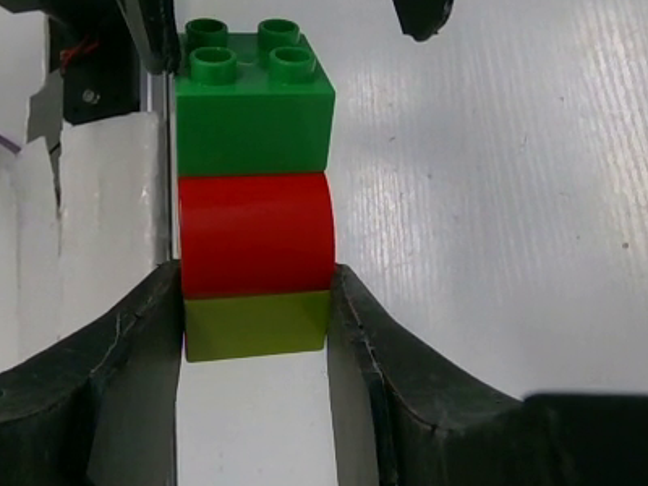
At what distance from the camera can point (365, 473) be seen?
0.257ft

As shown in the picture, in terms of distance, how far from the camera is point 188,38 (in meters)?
0.131

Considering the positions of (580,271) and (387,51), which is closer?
(580,271)

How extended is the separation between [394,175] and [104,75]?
0.809ft

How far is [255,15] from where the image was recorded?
0.446 meters

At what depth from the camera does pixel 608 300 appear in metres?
0.339

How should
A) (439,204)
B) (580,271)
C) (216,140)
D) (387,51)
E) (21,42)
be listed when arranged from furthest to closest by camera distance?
(21,42)
(387,51)
(439,204)
(580,271)
(216,140)

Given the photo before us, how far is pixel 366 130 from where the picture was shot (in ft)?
1.317

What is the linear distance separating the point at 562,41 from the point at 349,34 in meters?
0.132

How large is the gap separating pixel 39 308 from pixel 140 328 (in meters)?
0.429

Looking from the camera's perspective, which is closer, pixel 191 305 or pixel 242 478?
pixel 191 305

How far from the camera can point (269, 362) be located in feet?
1.324

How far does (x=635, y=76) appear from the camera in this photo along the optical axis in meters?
0.349

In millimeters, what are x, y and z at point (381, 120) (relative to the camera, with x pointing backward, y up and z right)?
(-399, 77, 36)

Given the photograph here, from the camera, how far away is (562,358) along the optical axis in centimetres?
34.3

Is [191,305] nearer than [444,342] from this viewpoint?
Yes

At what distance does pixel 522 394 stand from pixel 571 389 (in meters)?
0.024

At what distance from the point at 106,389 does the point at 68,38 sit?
48.5 centimetres

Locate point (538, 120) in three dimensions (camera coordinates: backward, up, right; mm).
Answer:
(-364, 69, 121)

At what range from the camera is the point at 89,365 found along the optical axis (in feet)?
0.284

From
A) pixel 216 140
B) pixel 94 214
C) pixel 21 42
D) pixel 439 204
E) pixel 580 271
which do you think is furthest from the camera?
pixel 21 42

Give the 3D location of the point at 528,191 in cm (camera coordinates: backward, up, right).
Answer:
(-36.1, 2.9, 11.3)

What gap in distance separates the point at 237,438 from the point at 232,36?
1.037 feet
